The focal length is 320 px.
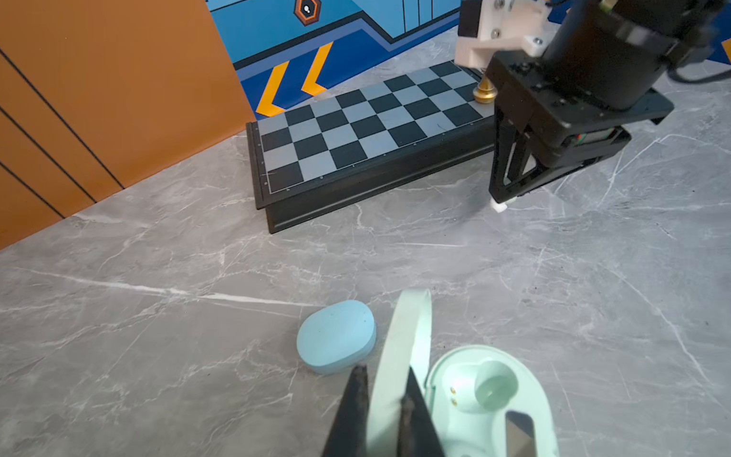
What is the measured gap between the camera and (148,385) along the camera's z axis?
27.5cm

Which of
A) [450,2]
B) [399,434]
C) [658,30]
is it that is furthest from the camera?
[450,2]

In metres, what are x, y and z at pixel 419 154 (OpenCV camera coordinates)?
(0.059, -0.078, 0.345)

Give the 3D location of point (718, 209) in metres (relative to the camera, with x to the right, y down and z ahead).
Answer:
(0.328, -0.017, 0.280)

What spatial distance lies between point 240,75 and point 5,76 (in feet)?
0.773

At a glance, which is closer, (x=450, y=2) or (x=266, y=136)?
(x=266, y=136)

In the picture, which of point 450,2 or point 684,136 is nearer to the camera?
point 684,136

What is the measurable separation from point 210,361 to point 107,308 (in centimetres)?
13.2

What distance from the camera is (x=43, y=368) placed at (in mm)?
299

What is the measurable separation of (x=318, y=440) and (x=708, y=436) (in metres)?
0.243

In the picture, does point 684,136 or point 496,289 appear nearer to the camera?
point 496,289

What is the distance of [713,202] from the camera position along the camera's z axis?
285mm

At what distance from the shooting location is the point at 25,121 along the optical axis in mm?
369

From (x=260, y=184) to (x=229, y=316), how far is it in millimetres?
123

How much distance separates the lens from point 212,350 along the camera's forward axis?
0.283 m

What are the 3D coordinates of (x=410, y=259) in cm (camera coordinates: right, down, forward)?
(4.3, 2.6, 30.3)

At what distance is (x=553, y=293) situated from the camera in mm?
261

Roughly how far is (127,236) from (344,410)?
404 mm

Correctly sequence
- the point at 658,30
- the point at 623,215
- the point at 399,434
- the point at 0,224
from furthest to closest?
the point at 0,224, the point at 623,215, the point at 658,30, the point at 399,434

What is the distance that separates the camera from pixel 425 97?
0.398 meters

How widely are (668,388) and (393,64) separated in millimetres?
526

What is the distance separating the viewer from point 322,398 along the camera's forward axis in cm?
24.7

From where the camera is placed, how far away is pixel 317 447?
0.752 feet
